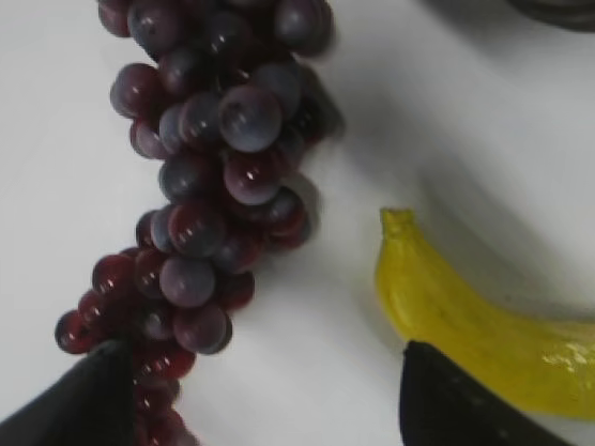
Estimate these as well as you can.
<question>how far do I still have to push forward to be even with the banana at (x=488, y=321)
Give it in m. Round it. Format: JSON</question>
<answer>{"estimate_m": 0.07}</answer>
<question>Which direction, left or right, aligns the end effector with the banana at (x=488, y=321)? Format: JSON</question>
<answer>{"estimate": "right"}</answer>
